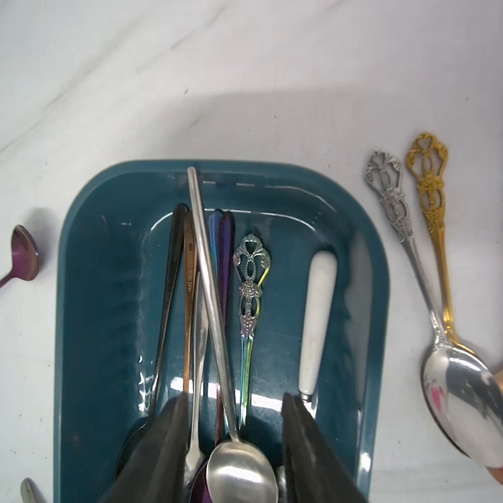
If the long silver spoon near (213, 304) is dragged toward the ornate silver spoon near (452, 370), which side of the long silver spoon near (213, 304) trails, left or right? Left.
Seen by the camera, which item is not farther right, the long silver spoon near (213, 304) or the ornate silver spoon near (452, 370)? The long silver spoon.
To bring the dark teal storage box near (87, 304) to the middle of the view, should the image content be dragged right or left? Right.
If each half of the frame held a separate inventory, which half's inventory, right or left, would be missing the dark teal storage box near (87, 304)? Right.
